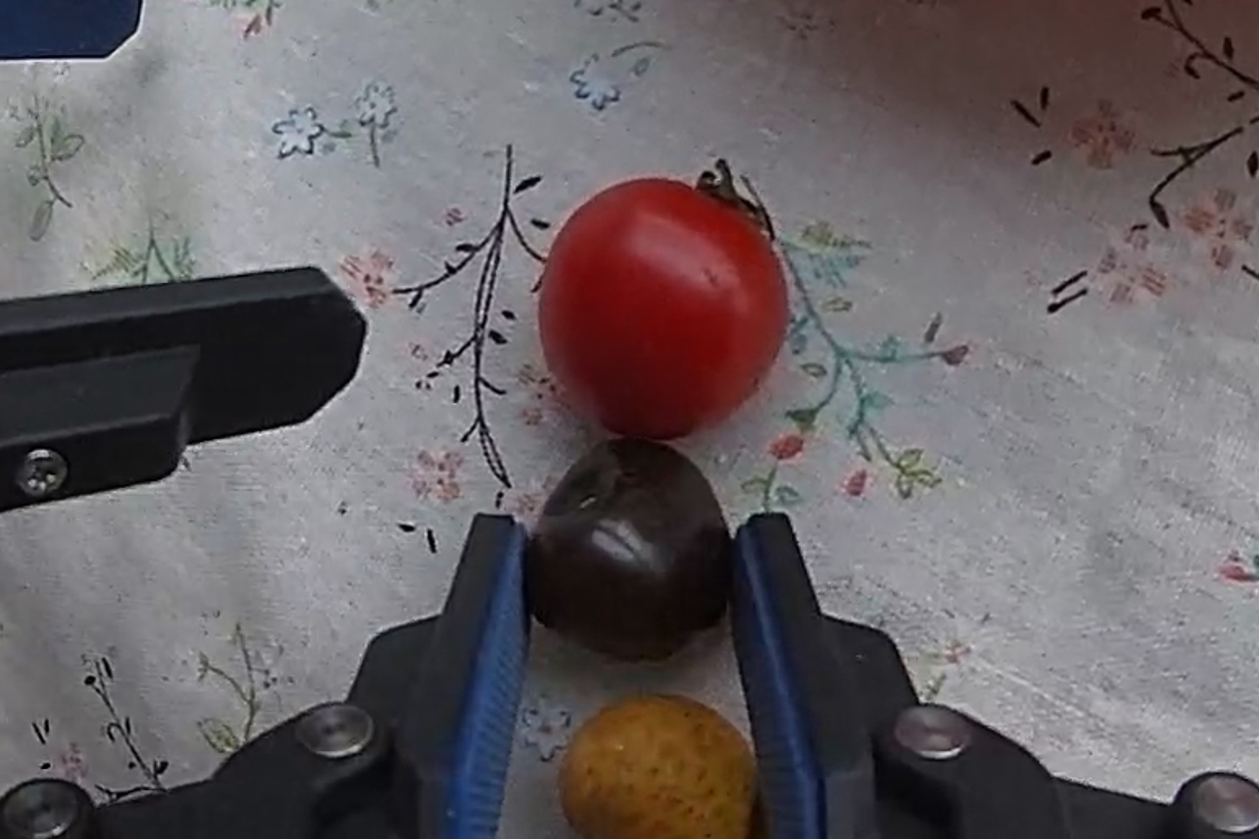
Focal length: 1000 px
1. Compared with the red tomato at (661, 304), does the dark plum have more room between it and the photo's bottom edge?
No
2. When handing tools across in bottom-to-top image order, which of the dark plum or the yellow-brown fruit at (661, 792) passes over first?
The yellow-brown fruit
